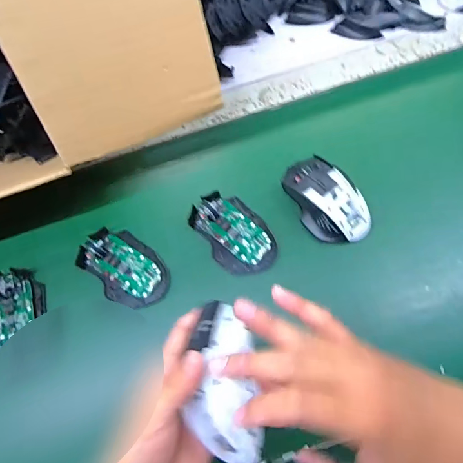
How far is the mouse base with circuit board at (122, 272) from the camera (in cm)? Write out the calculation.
Edges: (92, 233), (157, 302)
Real size ≈ 11.3 cm
Apparent size = √((157 - 92)² + (302 - 233)²) = 95 px
Focal length ≈ 380 px
Depth = focal length · real size / apparent size = 380 · 11.3 / 95 = 45.2 cm
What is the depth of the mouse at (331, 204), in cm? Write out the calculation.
Edges: (305, 159), (350, 243)
Real size ≈ 11.3 cm
Apparent size = √((350 - 305)² + (243 - 159)²) = 95 px
Depth = focal length · real size / apparent size = 380 · 11.3 / 95 = 45.2 cm
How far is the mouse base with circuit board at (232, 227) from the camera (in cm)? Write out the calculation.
Edges: (204, 195), (262, 271)
Real size ≈ 11.5 cm
Apparent size = √((262 - 204)² + (271 - 195)²) = 96 px
Depth = focal length · real size / apparent size = 380 · 11.5 / 96 = 45.5 cm
